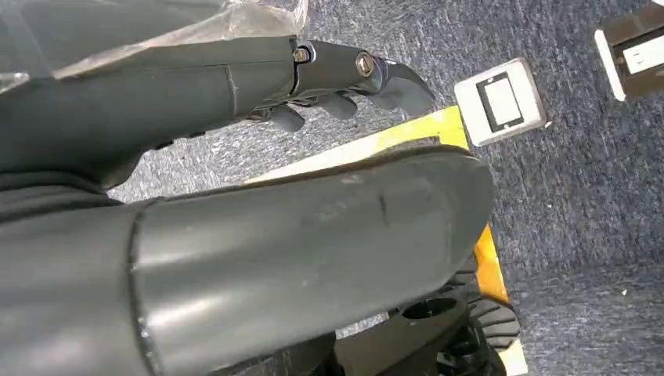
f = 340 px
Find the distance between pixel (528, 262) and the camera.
20.6 in

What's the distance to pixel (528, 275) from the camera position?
20.7 in

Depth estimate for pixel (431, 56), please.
20.6 in

